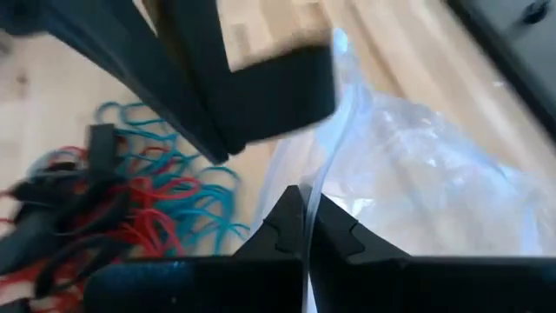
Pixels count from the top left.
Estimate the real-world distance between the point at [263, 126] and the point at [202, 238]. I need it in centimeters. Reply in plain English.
Taking depth into account, the point at [263, 126] and the point at [202, 238] are 18.0 centimeters apart.
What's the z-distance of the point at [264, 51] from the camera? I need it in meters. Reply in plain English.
Along the camera's viewing axis, the point at [264, 51] is 0.334 meters out.
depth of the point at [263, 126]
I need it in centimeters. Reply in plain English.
From the lens, the point at [263, 126] is about 8.1 centimeters away.
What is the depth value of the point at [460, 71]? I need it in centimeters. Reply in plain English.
The point at [460, 71] appears at a camera distance of 35.4 centimeters.
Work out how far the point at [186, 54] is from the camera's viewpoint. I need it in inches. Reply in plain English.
From the lens, the point at [186, 54] is about 3.0 inches away.
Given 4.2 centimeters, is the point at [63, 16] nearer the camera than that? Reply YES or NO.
NO
